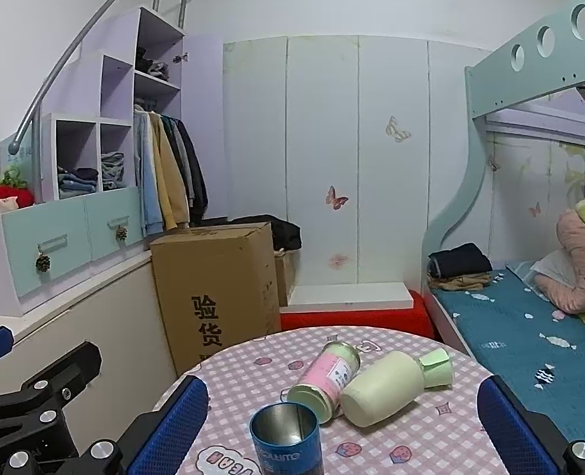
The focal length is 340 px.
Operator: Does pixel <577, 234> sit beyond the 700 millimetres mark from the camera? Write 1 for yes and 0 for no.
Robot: 1
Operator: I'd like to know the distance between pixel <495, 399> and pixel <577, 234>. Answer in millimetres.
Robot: 1665 millimetres.
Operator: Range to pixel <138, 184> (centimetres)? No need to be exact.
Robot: 140 centimetres.
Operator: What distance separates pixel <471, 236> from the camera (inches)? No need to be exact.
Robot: 70 inches.
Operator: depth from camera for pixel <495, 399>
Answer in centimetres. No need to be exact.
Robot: 8 centimetres.
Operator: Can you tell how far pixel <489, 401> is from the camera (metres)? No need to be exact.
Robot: 0.09 metres.
